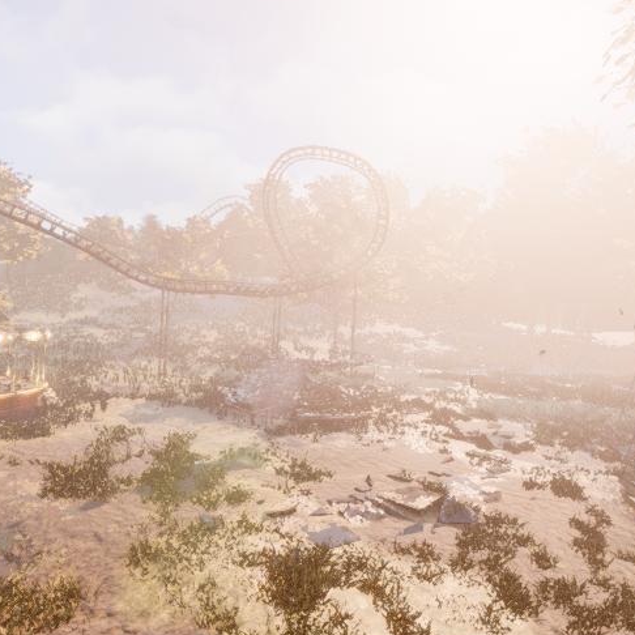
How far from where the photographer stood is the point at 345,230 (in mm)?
50293

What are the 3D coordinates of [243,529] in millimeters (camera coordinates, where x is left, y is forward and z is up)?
(2332, 13272, -6703)

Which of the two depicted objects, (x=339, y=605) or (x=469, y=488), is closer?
(x=339, y=605)

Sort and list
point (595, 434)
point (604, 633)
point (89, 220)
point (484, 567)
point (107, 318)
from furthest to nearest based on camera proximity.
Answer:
point (89, 220) → point (107, 318) → point (595, 434) → point (484, 567) → point (604, 633)

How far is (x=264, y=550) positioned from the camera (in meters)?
12.2

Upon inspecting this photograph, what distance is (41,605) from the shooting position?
31.3 ft

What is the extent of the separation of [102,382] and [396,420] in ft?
79.7

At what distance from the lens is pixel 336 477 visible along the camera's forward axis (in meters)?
18.8

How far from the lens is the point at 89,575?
37.1 ft

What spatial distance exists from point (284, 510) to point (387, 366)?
39.7 meters

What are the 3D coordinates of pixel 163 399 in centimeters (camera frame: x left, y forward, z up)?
(1159, 3168, -617)

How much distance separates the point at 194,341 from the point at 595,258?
217 ft

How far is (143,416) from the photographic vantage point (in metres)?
27.3

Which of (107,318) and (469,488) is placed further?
(107,318)

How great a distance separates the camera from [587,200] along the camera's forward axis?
248ft

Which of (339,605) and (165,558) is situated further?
(165,558)

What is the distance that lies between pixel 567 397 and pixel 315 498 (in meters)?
28.6

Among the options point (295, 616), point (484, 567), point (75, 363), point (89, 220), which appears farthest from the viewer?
point (89, 220)

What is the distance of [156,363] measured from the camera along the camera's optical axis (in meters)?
45.6

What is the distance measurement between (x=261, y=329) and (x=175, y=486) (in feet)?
159

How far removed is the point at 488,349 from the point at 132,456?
61.3m

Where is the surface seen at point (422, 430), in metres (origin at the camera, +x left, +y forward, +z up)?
(-6.60, 26.29, -7.10)

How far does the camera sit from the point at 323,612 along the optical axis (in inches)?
391
